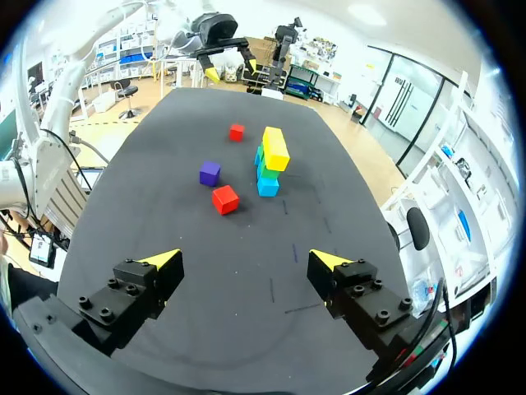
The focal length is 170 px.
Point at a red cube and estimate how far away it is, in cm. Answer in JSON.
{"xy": [225, 199], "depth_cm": 26.1}
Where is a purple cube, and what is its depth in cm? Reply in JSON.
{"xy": [209, 174], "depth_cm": 29.0}
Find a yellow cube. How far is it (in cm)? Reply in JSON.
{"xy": [274, 147], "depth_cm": 27.4}
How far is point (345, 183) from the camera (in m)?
0.407
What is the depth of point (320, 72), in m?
3.487
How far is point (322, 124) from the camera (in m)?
0.647
